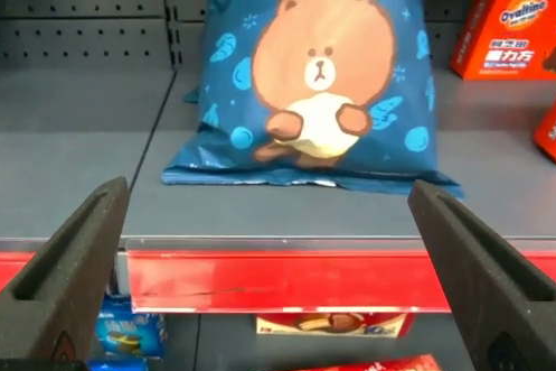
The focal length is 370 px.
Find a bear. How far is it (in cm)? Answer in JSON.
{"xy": [326, 49], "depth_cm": 24.4}
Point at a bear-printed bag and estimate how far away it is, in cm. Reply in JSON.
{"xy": [318, 91], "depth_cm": 24.4}
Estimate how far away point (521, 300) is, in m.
0.076
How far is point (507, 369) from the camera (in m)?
0.076
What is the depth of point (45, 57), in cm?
48.2
